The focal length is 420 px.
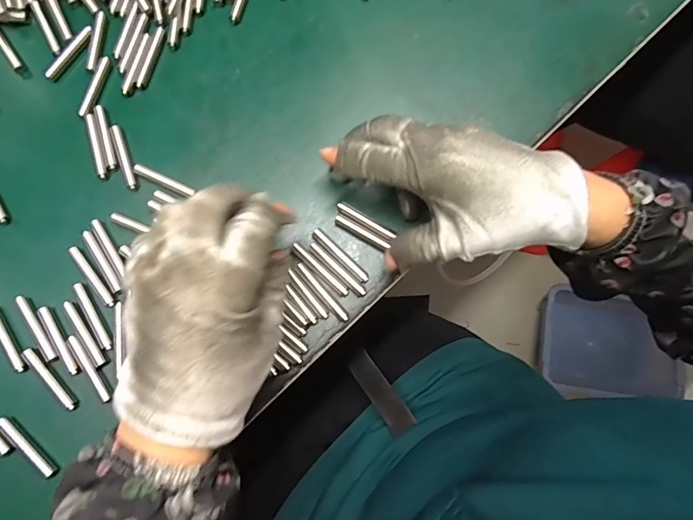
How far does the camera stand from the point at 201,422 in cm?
19.1

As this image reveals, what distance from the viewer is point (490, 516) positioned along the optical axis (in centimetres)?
22.0

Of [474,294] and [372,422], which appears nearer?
[372,422]

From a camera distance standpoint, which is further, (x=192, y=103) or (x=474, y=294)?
(x=474, y=294)

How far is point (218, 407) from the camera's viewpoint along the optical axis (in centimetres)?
19.4

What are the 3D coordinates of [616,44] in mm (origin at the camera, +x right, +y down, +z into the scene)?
(207, -166, 326)

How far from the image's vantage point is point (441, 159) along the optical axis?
0.226 meters

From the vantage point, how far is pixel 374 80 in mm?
309

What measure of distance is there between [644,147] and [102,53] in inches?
26.93

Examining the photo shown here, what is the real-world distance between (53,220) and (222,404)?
20.1 centimetres

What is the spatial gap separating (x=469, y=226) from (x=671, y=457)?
14.3 cm

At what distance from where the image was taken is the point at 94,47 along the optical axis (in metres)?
0.311

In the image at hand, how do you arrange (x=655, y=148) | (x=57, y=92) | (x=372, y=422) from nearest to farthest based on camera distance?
1. (x=57, y=92)
2. (x=372, y=422)
3. (x=655, y=148)

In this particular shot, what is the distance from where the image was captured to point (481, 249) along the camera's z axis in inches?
9.22

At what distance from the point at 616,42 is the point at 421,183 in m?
0.228

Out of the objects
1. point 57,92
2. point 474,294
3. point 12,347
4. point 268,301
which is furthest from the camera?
point 474,294

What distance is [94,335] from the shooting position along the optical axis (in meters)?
0.273

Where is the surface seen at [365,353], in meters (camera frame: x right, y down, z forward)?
(0.017, 0.086, 0.390)

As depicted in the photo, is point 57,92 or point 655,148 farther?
point 655,148

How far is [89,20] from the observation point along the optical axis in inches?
12.42

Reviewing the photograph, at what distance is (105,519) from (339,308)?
0.524ft

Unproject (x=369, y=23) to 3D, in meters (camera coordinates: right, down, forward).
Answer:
(0.018, -0.180, 0.320)

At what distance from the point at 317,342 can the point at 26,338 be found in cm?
19.0
